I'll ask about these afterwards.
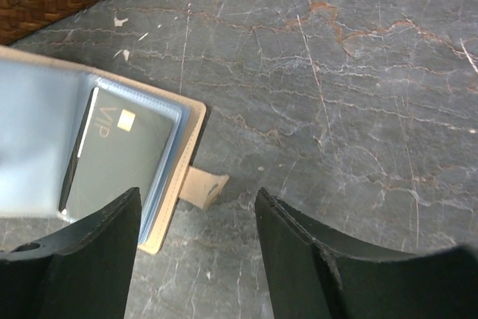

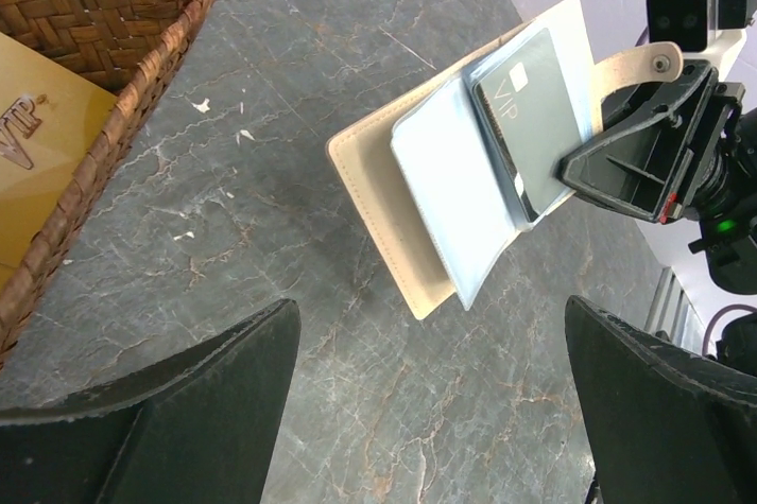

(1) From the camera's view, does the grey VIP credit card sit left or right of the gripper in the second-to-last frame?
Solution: left
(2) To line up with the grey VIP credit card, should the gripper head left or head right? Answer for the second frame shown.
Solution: right
